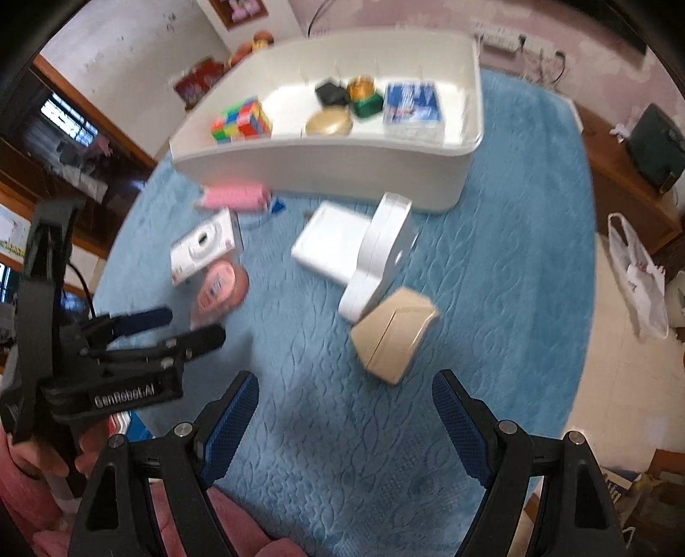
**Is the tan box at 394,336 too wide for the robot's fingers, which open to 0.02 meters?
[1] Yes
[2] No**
[1] Yes

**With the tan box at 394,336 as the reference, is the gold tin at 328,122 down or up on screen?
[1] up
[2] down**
[1] up

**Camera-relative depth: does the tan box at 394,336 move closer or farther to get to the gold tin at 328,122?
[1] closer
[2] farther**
[2] farther

